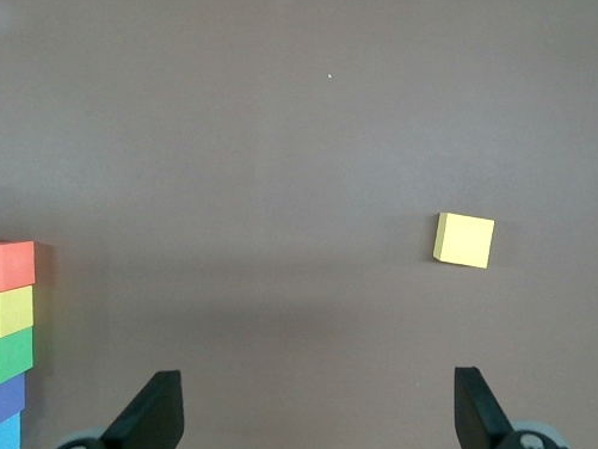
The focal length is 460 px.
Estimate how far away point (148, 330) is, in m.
0.66
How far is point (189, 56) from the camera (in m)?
0.66
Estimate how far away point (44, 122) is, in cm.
66.4
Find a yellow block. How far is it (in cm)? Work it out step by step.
Location: (463, 237)
Endpoints: (437, 235), (489, 244)
Span in the image = sqrt((489 - 437)**2 + (244 - 235)**2) = 53 px
Actual span ~ 6.6 cm
Distance = focal length * actual span / span in the image = 460 * 6.6 / 53 = 57.3 cm
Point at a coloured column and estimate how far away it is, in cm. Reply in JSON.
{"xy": [0, 272], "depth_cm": 60.7}
